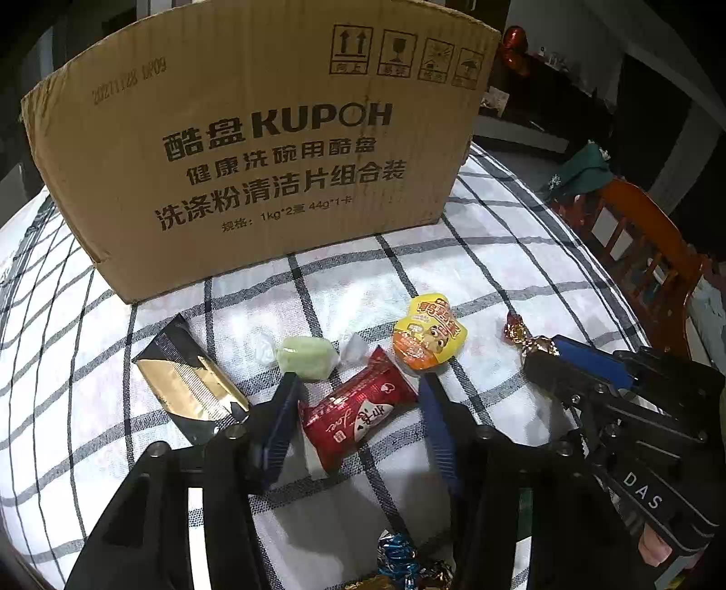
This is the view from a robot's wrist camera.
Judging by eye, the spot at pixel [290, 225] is 148 mm from the camera.
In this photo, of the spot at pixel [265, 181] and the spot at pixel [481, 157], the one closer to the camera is the spot at pixel [265, 181].
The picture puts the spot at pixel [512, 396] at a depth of 132 mm.
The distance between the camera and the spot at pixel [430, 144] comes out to 134 mm.
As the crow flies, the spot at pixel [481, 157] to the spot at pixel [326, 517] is 389 mm.
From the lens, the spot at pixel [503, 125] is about 1839 mm away.
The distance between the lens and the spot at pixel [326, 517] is 95 mm.
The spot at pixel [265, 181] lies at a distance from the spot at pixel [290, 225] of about 34 mm.
